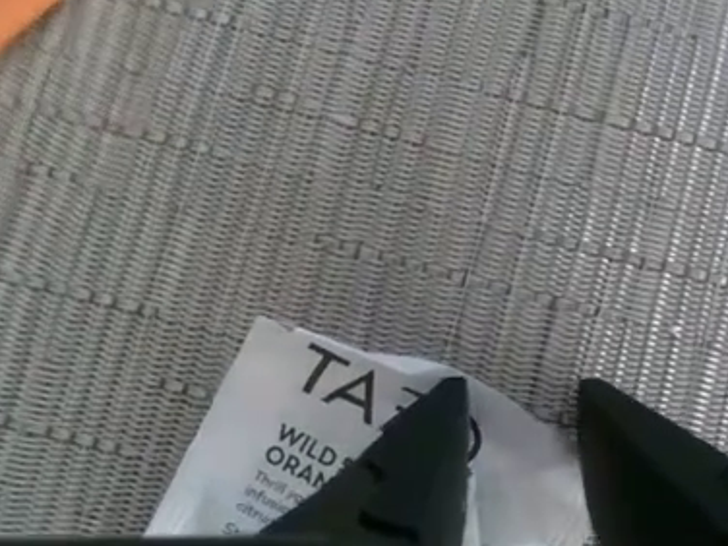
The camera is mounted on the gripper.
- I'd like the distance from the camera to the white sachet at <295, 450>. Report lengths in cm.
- Roughly 10.5 centimeters.
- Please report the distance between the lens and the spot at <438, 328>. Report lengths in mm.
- Roughly 103 millimeters.
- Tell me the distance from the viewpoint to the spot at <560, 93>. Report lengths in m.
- Roughly 0.104 meters.
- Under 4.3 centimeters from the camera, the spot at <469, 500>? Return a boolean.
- False
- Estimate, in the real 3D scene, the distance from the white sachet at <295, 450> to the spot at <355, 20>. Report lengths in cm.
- Roughly 7.3 centimeters.
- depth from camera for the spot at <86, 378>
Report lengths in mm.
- Roughly 112 millimeters.
